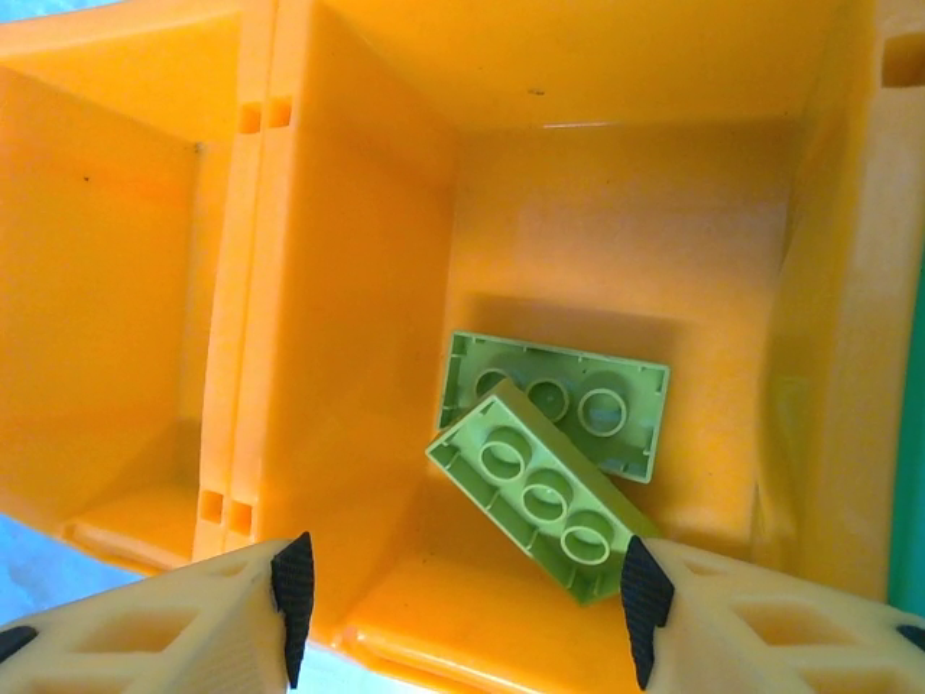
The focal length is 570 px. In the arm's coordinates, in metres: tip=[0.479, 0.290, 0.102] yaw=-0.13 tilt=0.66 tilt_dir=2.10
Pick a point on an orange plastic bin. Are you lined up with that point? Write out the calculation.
Orange plastic bin: at (682, 184)
Going straight down, the gripper lands at: (563, 500)
Offset right in the image ≈ 0.030 m
Offset up in the image ≈ 0.087 m
Image right, in the arm's axes = (cos(yaw), sin(yaw)) = (cos(-0.13), sin(-0.13)) = (0.992, -0.130)
Image up, in the arm's axes = (-sin(yaw), cos(yaw)) = (0.130, 0.992)
Move = offset right × image right + offset up × image up = 0.030 × (0.992, -0.130) + 0.087 × (0.130, 0.992) = (0.041, 0.082) m
Goal = tip + move = (0.479, 0.290) + (0.041, 0.082) = (0.520, 0.372) m
Distance to move = √(0.041² + 0.082²) = 0.092 m
Lined up (within 0.02 m)? 0.092 ≥ 0.02, so no
